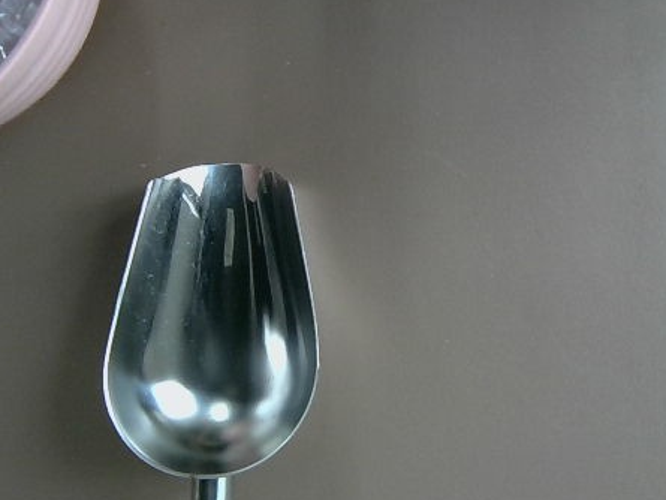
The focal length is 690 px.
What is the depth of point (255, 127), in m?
0.352
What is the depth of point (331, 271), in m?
0.350
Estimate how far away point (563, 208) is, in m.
0.346
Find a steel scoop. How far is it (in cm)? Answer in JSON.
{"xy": [211, 346], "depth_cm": 32.5}
